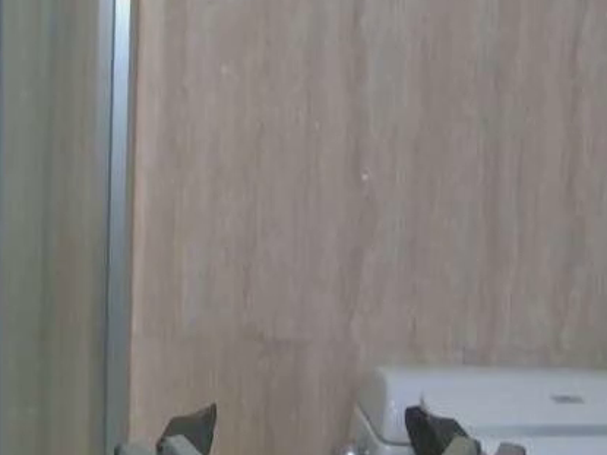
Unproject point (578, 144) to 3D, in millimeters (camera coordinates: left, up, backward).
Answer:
(-501, 113, -880)

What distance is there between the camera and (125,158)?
28.69 inches

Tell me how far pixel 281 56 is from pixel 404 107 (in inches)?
8.62

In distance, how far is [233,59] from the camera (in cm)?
80.8

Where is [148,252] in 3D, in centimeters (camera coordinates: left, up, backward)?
(25.6, -3.2, -77.5)

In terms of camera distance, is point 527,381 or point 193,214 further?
point 193,214

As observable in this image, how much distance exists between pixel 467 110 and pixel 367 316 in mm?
322

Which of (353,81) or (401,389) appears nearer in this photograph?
(401,389)

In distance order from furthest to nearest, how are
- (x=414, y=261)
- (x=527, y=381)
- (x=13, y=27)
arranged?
(x=414, y=261) → (x=13, y=27) → (x=527, y=381)

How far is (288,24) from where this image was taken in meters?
0.823

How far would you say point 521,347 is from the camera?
2.808 feet

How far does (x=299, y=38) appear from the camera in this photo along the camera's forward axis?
82.2 centimetres

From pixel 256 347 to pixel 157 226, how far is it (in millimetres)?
223

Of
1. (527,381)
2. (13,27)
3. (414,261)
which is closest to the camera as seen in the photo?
(527,381)

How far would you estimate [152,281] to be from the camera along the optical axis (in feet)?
2.533

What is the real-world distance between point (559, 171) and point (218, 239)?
0.617 m

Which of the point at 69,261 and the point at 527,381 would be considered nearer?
the point at 527,381

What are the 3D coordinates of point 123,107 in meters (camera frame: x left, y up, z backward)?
(0.274, 0.135, -0.726)

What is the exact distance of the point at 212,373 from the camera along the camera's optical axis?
2.541 feet

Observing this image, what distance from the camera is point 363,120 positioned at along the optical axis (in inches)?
32.26

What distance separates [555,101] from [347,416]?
56.4 cm

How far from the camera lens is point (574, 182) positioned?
87.7 centimetres

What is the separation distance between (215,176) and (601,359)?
0.755 meters
